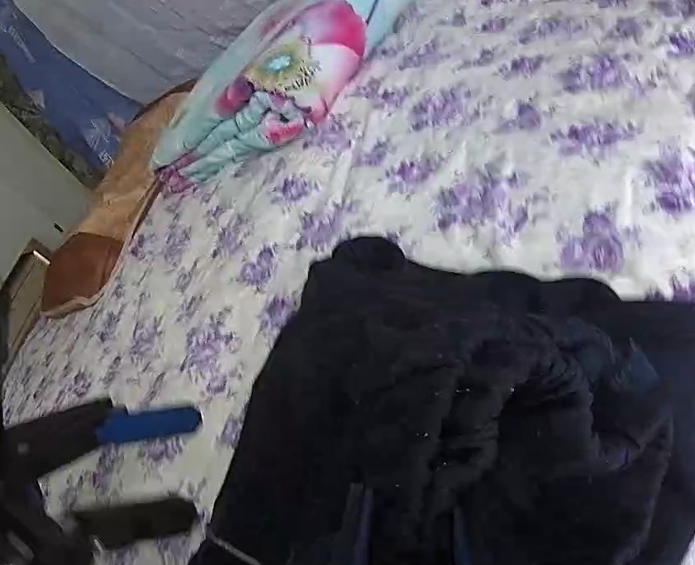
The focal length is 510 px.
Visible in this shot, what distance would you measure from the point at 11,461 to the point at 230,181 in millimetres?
546

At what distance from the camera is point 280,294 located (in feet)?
1.455

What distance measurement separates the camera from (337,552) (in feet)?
0.289

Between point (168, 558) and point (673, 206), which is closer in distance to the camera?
point (673, 206)

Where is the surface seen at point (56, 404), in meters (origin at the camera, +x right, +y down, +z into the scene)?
(-0.448, 0.163, 0.667)

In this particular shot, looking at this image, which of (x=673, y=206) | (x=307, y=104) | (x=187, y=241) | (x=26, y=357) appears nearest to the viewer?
(x=673, y=206)

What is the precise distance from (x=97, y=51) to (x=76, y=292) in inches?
26.72

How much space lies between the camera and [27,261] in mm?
1593

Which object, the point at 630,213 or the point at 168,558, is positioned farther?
the point at 168,558

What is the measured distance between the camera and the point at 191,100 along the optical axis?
33.74 inches

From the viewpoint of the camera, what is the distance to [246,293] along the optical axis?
0.469 meters

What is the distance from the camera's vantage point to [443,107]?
0.474m

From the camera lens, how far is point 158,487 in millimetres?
377

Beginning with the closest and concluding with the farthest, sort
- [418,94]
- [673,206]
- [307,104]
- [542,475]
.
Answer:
[542,475] → [673,206] → [418,94] → [307,104]

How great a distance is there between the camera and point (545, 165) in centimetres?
32.5

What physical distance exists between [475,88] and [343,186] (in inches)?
6.37

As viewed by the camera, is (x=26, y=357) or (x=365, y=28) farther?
(x=26, y=357)

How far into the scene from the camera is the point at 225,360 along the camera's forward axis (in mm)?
427

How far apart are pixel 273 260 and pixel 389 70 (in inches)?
12.27

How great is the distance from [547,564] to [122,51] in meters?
1.370

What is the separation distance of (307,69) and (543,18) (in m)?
0.283

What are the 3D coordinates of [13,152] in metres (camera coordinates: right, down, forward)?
(-1.274, -0.548, 1.594)

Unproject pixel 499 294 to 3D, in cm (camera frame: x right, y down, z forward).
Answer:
(7.6, 0.5, 24.9)
